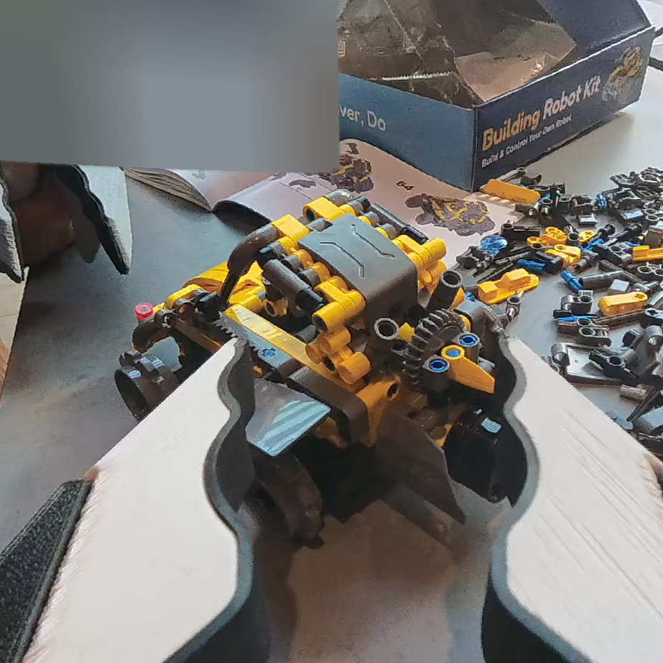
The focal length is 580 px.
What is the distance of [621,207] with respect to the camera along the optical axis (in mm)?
366

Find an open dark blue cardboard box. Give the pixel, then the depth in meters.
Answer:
(502, 26), 0.470 meters

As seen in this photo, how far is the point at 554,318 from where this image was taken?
294mm

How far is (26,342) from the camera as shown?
0.325 meters

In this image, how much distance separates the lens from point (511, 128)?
1.344ft

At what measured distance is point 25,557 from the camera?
0.254 ft

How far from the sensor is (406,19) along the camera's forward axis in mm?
488
